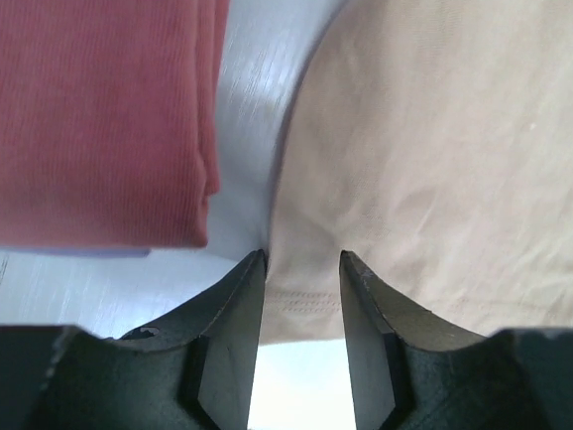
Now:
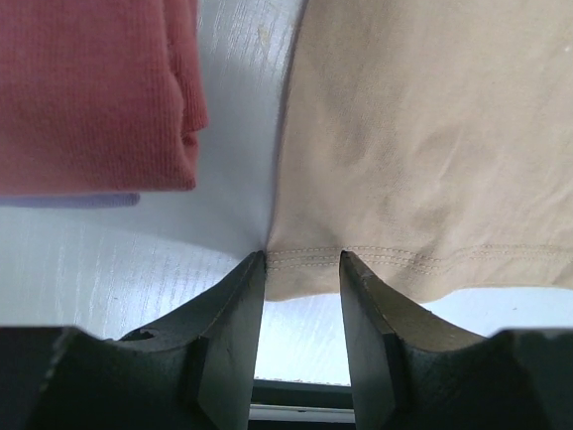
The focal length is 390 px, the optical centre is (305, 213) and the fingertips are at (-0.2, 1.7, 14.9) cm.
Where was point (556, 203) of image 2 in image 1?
[528, 262]
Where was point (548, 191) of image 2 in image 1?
[520, 251]
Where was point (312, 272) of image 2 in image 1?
[295, 318]
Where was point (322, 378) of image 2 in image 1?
out of view
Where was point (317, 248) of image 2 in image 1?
[301, 293]
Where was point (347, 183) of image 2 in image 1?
[333, 233]
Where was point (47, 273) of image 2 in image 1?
[49, 316]
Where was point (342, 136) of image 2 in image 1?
[331, 191]
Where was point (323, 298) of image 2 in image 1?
[305, 345]
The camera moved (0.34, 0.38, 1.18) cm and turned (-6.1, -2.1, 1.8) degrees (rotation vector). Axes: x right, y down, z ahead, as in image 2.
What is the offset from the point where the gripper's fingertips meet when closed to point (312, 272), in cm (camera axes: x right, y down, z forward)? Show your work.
In image 1: (295, 318)
Lens distortion: small
Corrected for the turn = (295, 318) rotated by (6.1, 2.1, -1.8) degrees = (312, 275)
Parallax in y = 275 - 272 = 3 px, too small to triangulate
Depth ≈ 15.2 cm
Right of the camera = (x - centre x) * depth / focal length = (312 - 305) * 15.2 / 390 = 0.3 cm
Down from the camera = (y - centre y) * depth / focal length = (272 - 213) * 15.2 / 390 = 2.3 cm
From the fingertips = (right, down, depth) - fingertips = (0.3, 2.3, 15.2) - (-0.2, 1.7, 14.9) = (0.5, 0.6, 0.3) cm
Between the fingers? yes
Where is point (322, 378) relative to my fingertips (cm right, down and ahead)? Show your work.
In image 1: out of view, so can't triangulate
Depth ≈ 18.8 cm
Right of the camera = (x - centre x) * depth / focal length = (322 - 305) * 18.8 / 390 = 0.8 cm
Down from the camera = (y - centre y) * depth / focal length = (378 - 213) * 18.8 / 390 = 8.0 cm
From the fingertips = (right, down, depth) - fingertips = (0.8, 8.0, 18.8) - (-0.2, 1.7, 14.9) = (1.0, 6.3, 3.9) cm
Between the fingers? no
